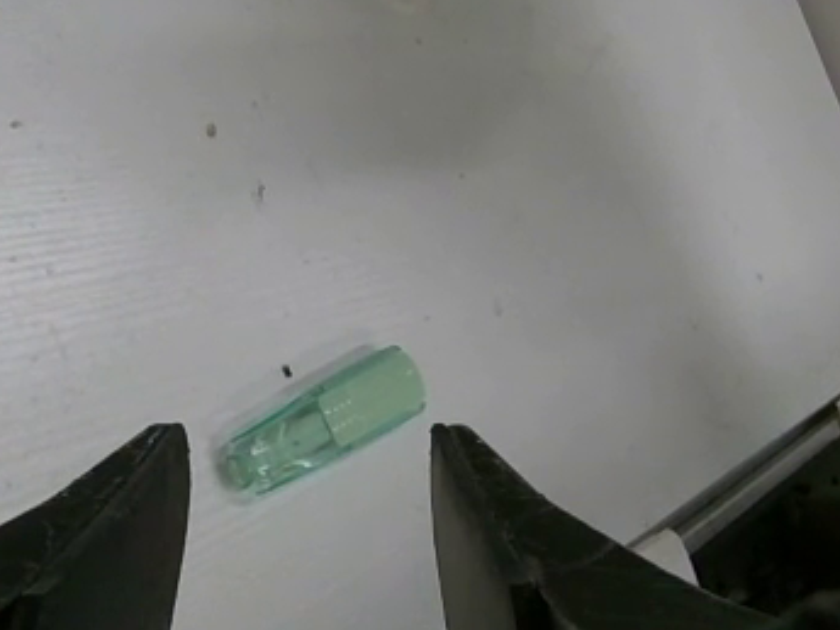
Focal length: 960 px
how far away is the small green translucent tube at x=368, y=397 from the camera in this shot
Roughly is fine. 33 cm.
